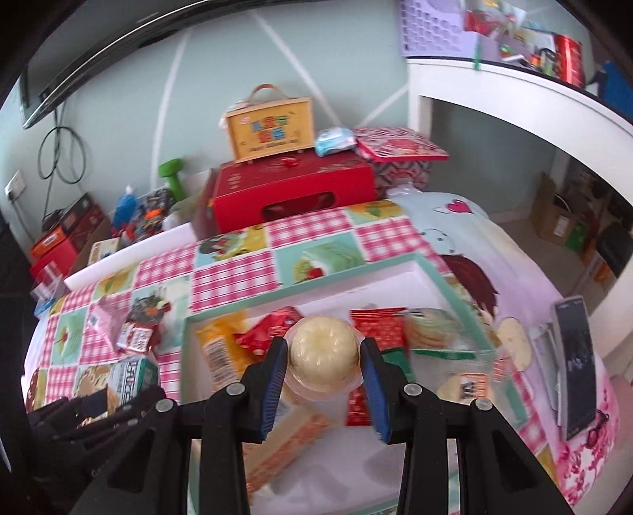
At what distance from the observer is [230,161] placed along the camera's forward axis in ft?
1.942

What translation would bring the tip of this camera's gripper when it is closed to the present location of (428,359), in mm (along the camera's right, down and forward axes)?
(91, 32, 56)

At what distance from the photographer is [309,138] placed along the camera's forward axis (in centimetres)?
52.4

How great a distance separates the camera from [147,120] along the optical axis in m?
0.427

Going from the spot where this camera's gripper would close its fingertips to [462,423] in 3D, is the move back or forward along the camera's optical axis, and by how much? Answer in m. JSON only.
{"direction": "back", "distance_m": 0.070}

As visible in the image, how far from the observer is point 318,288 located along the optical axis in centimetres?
27.8

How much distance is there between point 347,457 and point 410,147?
0.583m

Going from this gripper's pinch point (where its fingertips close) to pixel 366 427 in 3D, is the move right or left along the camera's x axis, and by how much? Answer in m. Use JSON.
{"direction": "right", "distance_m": 0.039}

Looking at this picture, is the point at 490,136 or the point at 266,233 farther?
the point at 490,136

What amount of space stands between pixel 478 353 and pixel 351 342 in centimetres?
14.2

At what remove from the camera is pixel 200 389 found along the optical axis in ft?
0.716

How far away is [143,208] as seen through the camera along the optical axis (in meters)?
0.545

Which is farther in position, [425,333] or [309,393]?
[425,333]

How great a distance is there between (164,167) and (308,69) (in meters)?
0.461

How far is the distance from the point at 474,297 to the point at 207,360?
0.300 metres

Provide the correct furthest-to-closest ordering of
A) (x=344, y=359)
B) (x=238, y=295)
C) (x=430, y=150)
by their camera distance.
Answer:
(x=430, y=150), (x=238, y=295), (x=344, y=359)

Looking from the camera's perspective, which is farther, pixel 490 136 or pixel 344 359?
pixel 490 136

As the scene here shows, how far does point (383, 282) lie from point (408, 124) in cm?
64.4

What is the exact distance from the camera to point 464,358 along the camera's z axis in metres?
0.178

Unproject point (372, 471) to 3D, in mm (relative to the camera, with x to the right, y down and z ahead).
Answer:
(43, 159, 153)

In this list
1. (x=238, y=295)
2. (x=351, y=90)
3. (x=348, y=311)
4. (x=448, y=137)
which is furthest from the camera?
(x=448, y=137)

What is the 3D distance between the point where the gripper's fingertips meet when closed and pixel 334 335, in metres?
0.016

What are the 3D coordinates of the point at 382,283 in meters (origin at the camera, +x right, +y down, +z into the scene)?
(0.075, 0.005, 0.291)

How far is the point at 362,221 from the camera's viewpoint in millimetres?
364

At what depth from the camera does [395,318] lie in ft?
0.789

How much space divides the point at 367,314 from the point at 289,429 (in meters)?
0.142

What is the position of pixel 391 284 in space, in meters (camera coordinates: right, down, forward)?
(0.086, 0.006, 0.288)
